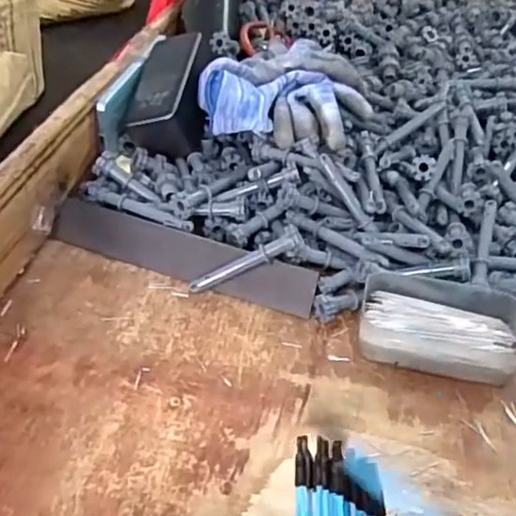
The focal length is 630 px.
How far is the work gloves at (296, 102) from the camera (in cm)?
56.7
